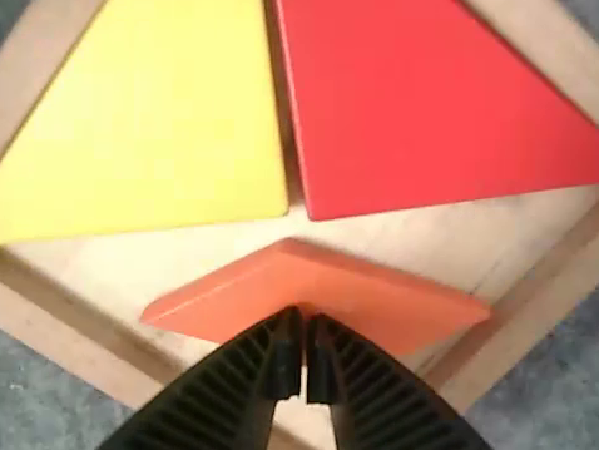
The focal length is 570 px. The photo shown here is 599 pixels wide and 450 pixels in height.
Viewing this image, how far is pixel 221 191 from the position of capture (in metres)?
0.116

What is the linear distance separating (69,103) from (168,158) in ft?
0.068

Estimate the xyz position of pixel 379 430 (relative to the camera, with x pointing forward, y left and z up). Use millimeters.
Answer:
(92, -13, -33)

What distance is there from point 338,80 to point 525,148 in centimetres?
4.0

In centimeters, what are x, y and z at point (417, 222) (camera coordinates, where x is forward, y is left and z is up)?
(12.5, -2.6, 0.1)

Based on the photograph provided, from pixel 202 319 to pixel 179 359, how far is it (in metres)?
0.016

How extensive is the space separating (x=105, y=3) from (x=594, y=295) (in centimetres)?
12.3

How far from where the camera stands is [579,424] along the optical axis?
146 mm

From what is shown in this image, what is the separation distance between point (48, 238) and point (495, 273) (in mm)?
97

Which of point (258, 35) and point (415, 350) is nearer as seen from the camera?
point (258, 35)

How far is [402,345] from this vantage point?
13.4cm

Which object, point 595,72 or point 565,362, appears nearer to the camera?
point 595,72

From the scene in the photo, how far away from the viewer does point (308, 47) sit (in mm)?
108

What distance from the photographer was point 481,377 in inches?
5.12

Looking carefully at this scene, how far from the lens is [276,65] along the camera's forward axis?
11.6 cm

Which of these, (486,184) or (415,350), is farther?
(415,350)

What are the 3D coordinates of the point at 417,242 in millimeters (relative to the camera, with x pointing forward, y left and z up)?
(126, -27, -4)

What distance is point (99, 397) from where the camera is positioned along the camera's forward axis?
142 millimetres

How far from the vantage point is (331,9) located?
0.106m

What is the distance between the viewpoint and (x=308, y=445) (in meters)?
0.145

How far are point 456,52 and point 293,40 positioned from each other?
31 millimetres
